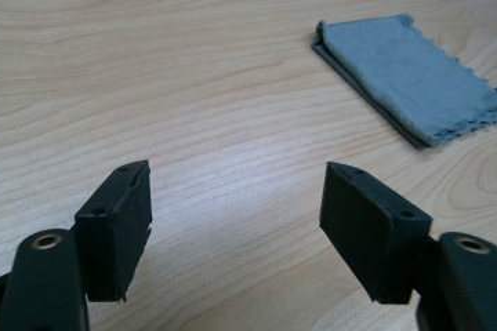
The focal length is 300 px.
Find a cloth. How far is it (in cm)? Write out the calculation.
Position in the image: (406, 77)
Endpoints: (338, 22), (474, 130)
Apparent span = sqrt((474 - 338)**2 + (130 - 22)**2) = 174 px
Real span ~ 12.3 cm
Distance from the camera = focal length * real span / apparent span = 300 * 12.3 / 174 = 21.2 cm
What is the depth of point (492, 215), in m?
0.160
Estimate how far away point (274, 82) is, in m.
0.191
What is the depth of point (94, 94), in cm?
15.8
